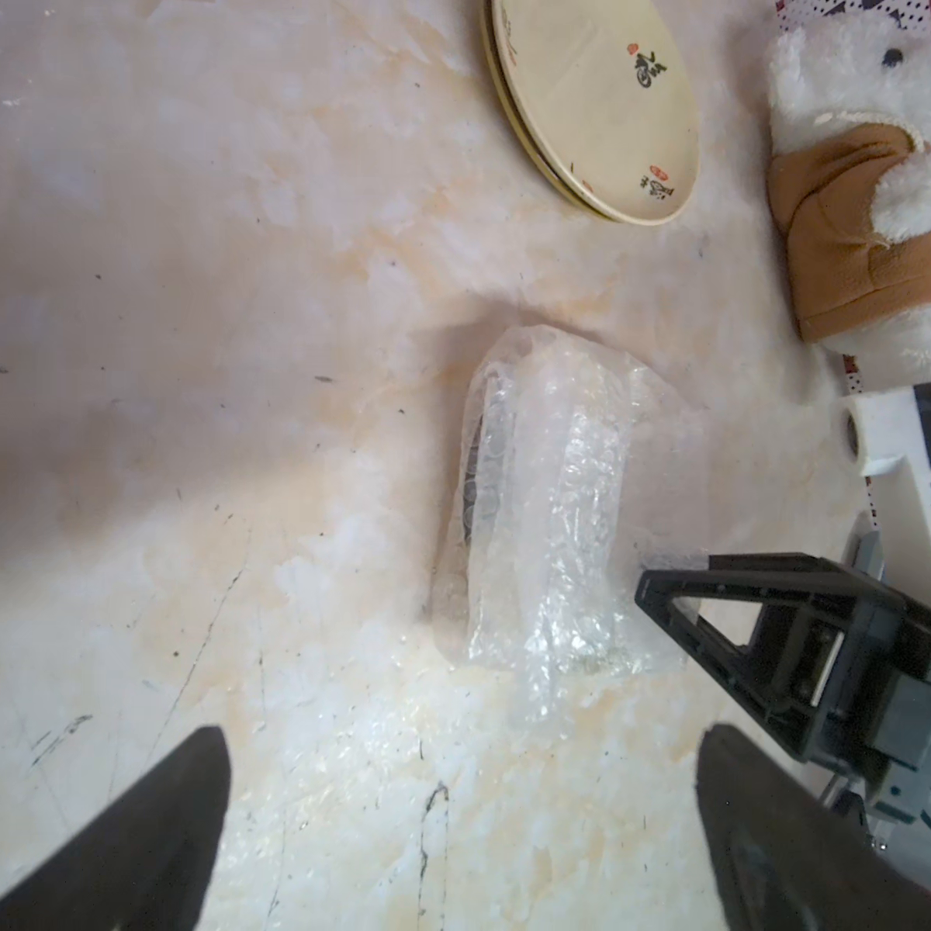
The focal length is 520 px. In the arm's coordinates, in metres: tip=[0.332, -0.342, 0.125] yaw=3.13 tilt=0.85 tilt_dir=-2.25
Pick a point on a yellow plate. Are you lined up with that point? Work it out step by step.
Yellow plate: pixel (590, 60)
Where the gripper would land if it went straight down: (281, 657)
Error right in the image ≈ 0.147 m
Error up in the image ≈ 0.286 m
Image right, in the arm's axes = (cos(yaw), sin(yaw)) = (cos(3.13), sin(3.13)) = (-1.000, 0.012)
Image up, in the arm's axes = (-sin(yaw), cos(yaw)) = (-0.012, -1.000)
Move = error right × image right + error up × image up = 0.147 × (-1.000, 0.012) + 0.286 × (-0.012, -1.000) = (-0.150, -0.284) m
New position = tip + move = (0.332, -0.342) + (-0.150, -0.284) = (0.182, -0.626) m
Distance to move = √((-0.150)² + (-0.284)²) = 0.321 m
Lined up (within 0.02 m)? 0.321 ≥ 0.02, so no
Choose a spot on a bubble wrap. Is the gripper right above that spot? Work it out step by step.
Bubble wrap: pixel (580, 489)
Where the gripper would land if it went straight down: (281, 657)
Error right in the image ≈ 0.106 m
Error up in the image ≈ 0.057 m
Image right, in the arm's axes = (cos(yaw), sin(yaw)) = (cos(3.13), sin(3.13)) = (-1.000, 0.012)
Image up, in the arm's axes = (-sin(yaw), cos(yaw)) = (-0.012, -1.000)
Move = error right × image right + error up × image up = 0.106 × (-1.000, 0.012) + 0.057 × (-0.012, -1.000) = (-0.107, -0.056) m
New position = tip + move = (0.332, -0.342) + (-0.107, -0.056) = (0.225, -0.398) m
Distance to move = √((-0.107)² + (-0.056)²) = 0.121 m
Lined up (within 0.02 m)? 0.121 ≥ 0.02, so no
